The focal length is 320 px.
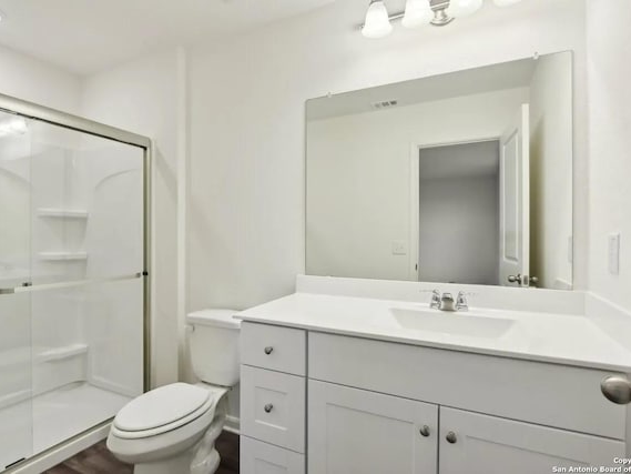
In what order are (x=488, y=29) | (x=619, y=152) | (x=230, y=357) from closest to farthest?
(x=619, y=152) → (x=488, y=29) → (x=230, y=357)

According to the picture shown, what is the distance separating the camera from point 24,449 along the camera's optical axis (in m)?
1.59

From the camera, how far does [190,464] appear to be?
1466 mm

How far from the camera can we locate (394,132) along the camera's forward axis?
156cm

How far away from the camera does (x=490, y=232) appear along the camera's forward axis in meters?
1.38

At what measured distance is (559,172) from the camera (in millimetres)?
1271

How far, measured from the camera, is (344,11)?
1618mm

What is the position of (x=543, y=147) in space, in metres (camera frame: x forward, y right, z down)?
(1.29, 0.93, -0.36)

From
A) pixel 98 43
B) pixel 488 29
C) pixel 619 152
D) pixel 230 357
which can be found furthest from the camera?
pixel 98 43

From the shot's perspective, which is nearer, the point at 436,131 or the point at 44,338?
the point at 436,131

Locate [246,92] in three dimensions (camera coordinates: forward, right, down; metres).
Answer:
(1.89, -0.41, -0.85)

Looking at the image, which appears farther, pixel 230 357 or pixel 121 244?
pixel 121 244

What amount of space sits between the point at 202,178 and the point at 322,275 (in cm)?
101

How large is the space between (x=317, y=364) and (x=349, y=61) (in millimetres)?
1446

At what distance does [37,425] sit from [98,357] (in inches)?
19.0

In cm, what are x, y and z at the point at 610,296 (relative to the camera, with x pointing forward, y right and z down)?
(102, 95, 19)

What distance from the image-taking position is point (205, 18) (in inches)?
70.9

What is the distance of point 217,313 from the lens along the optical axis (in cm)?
180

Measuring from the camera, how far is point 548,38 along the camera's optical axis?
1.28 metres

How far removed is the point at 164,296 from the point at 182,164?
2.86 feet

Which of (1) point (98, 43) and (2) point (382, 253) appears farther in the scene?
(1) point (98, 43)

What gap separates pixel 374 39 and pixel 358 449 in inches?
69.0

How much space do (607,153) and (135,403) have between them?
2.08 meters
